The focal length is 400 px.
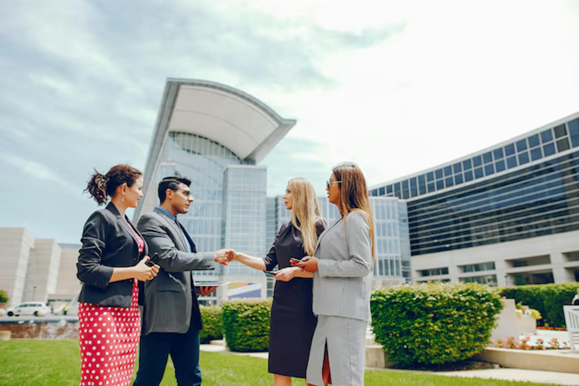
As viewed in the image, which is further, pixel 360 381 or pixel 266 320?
pixel 266 320

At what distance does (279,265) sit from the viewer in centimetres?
312

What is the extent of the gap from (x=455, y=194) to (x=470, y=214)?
369 cm

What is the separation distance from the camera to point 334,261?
2457 millimetres

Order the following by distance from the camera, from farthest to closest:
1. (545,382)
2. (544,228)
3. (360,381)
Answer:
(544,228) > (545,382) > (360,381)

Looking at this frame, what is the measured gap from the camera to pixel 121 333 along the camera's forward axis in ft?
7.76

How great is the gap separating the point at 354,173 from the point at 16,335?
18.0 metres

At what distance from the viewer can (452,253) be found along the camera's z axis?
54.9 m

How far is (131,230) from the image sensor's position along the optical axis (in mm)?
2607

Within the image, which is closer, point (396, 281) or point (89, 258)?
point (89, 258)

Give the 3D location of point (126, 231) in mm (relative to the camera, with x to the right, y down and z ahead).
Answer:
(-1023, 239, 2531)

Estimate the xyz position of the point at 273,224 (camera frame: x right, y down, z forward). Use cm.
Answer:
(-224, 453, 5816)

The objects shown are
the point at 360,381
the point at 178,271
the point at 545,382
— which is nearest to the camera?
the point at 360,381

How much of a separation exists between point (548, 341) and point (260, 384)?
666 cm

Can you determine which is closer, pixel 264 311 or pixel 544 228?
pixel 264 311

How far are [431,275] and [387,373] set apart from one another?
180 ft

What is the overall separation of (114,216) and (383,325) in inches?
222

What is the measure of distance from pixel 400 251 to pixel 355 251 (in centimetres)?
5719

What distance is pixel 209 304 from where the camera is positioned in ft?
146

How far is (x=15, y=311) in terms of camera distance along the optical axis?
3972cm

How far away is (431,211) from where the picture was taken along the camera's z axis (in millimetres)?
58062

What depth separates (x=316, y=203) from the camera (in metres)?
3.19

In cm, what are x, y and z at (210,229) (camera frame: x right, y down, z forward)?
(-893, 410, 4556)
